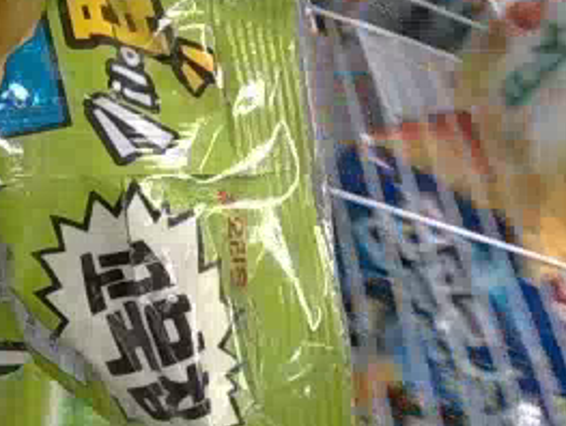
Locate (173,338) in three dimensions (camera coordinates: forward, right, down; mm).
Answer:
(142, -18, 21)

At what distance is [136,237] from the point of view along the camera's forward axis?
0.137 metres

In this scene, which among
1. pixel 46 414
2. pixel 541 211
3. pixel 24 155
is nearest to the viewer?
pixel 24 155

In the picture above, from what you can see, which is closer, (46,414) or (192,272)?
(192,272)

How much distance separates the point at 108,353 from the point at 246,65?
58 millimetres

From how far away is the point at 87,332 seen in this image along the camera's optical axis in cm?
13.9

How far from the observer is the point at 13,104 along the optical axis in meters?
0.140

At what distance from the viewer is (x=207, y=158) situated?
0.148 meters

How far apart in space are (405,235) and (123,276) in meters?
0.369

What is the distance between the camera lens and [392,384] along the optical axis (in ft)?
1.551

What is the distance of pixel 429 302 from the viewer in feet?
1.558

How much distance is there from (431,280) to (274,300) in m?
0.335

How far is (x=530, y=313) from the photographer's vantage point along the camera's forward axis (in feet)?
1.482

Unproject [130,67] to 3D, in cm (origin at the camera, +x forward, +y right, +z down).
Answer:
(14.5, -2.7, -2.5)

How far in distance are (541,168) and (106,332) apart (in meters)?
0.362

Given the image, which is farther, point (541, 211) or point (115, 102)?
point (541, 211)

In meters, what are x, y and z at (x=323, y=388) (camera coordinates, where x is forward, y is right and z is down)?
(0.160, 0.007, 0.033)

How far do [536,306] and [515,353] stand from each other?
0.029 meters

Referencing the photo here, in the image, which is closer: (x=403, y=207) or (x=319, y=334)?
(x=319, y=334)

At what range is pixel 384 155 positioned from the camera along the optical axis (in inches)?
20.67

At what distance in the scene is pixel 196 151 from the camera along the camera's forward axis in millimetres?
147

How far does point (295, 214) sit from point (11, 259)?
5.2 centimetres

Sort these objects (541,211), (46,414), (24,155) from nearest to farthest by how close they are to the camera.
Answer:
(24,155) < (46,414) < (541,211)
